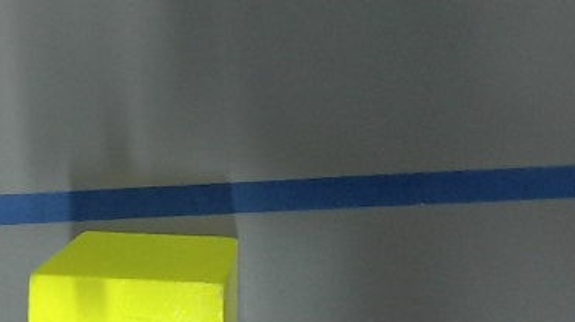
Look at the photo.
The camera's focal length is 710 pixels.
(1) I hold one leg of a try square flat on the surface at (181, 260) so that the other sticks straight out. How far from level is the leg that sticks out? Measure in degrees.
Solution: 0°
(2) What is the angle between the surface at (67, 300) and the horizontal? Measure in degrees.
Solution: 3°
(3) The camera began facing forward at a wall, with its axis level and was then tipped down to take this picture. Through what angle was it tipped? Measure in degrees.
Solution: 83°
